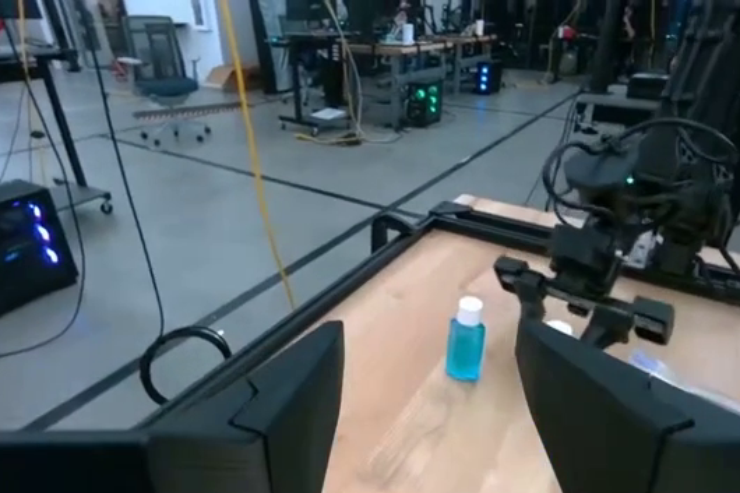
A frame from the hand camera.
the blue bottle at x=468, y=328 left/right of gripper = Right.
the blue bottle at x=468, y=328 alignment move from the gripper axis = Right by 2.7 in / down by 6.3 in.
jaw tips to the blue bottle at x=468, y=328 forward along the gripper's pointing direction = 11.4 in.
